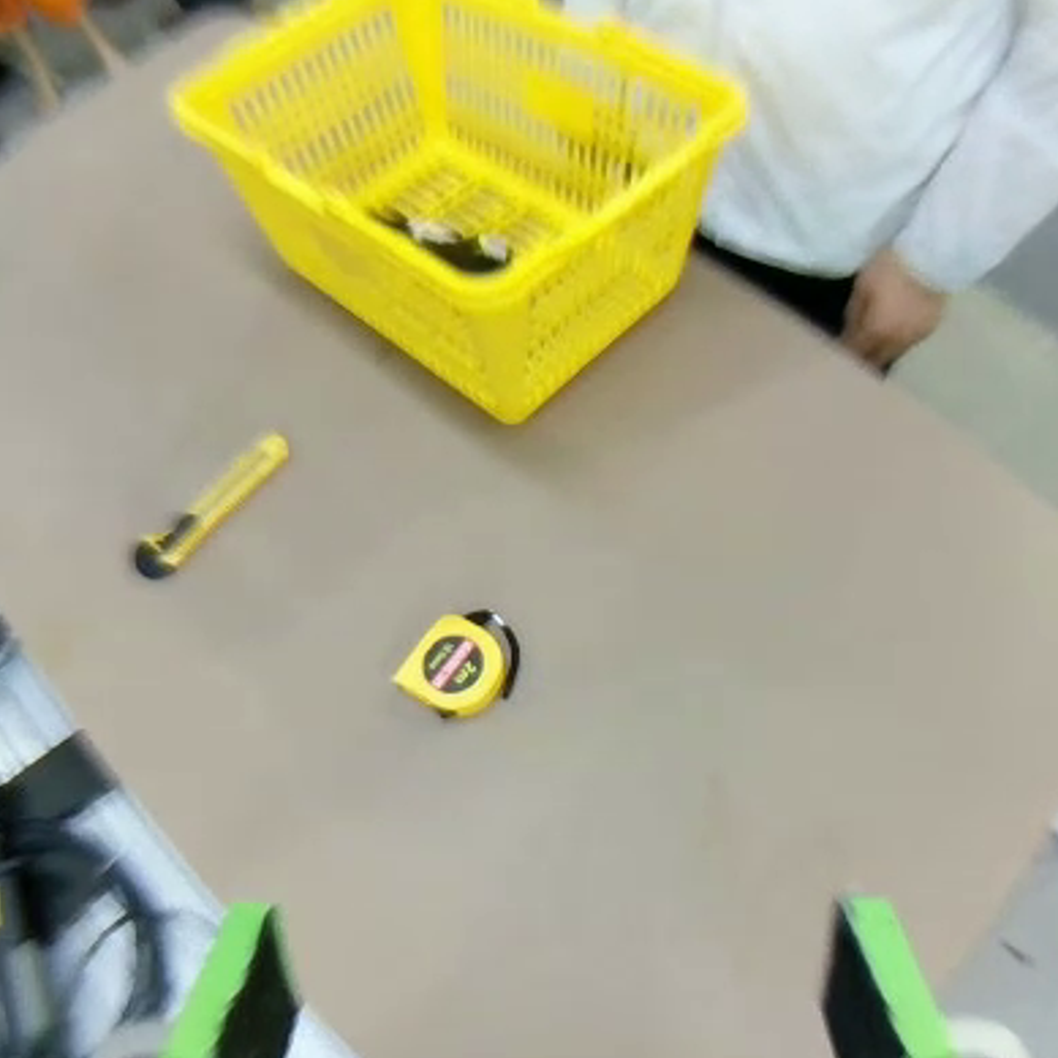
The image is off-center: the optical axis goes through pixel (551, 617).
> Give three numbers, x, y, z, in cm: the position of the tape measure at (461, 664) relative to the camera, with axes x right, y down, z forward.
(-5.5, 2.6, 61.6)
